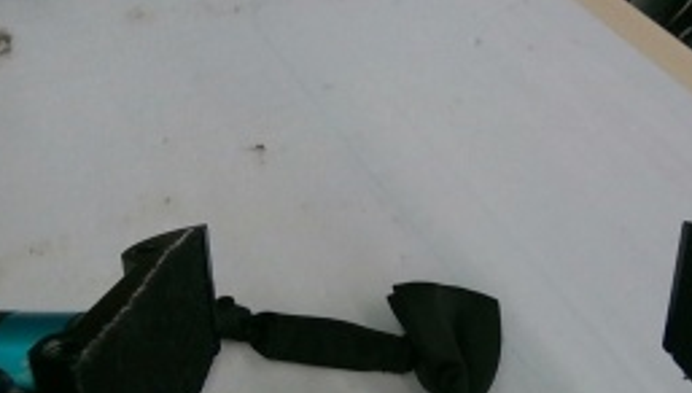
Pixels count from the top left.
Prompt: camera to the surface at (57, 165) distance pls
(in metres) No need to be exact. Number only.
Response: 0.27

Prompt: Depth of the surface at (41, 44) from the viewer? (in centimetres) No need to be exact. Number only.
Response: 32

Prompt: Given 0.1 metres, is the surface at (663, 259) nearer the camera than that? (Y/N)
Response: N.

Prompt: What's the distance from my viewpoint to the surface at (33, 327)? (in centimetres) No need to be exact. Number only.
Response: 8

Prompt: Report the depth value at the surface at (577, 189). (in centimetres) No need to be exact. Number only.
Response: 28

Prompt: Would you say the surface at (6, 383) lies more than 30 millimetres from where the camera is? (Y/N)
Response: Y.

